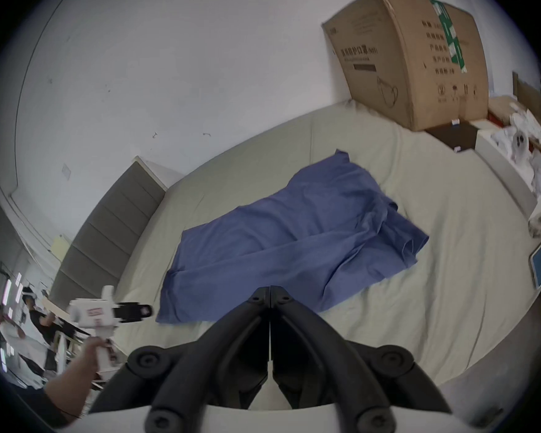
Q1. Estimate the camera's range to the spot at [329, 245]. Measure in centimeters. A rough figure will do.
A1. 32 centimeters.

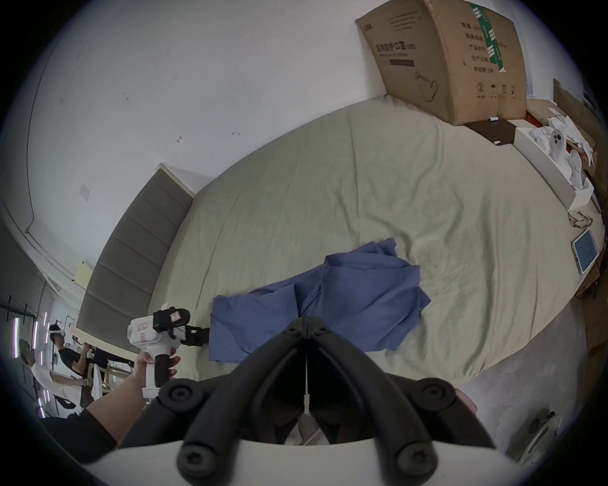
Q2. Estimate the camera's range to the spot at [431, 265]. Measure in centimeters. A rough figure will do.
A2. 25 centimeters.

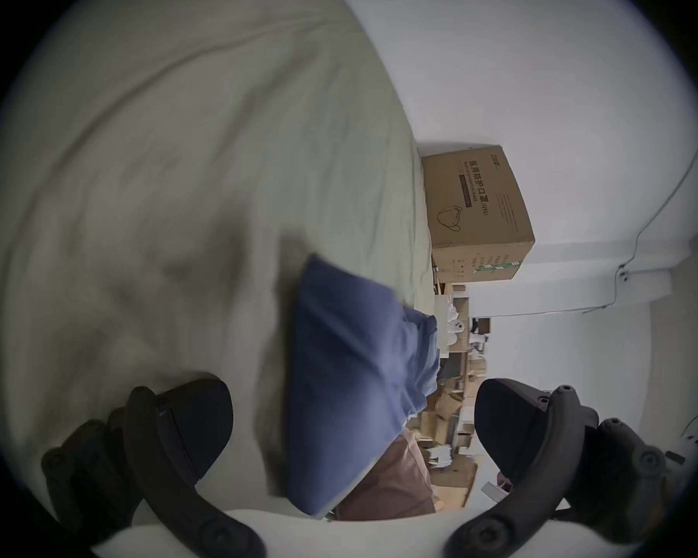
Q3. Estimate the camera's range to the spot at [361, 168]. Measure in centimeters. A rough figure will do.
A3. 24 centimeters.

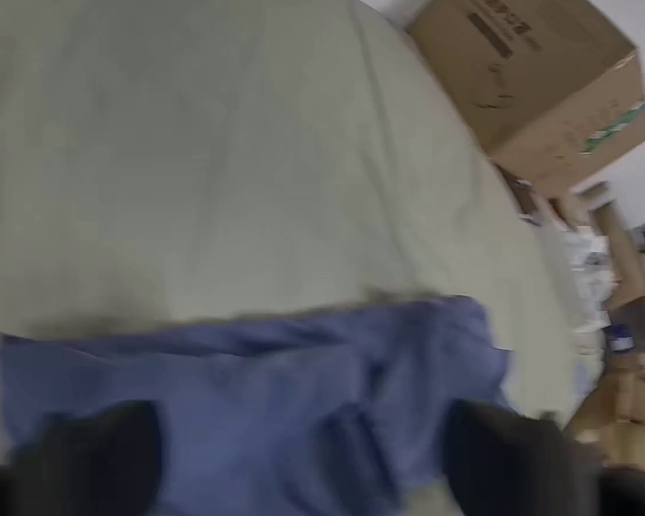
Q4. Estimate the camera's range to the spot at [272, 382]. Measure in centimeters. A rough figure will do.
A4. 19 centimeters.

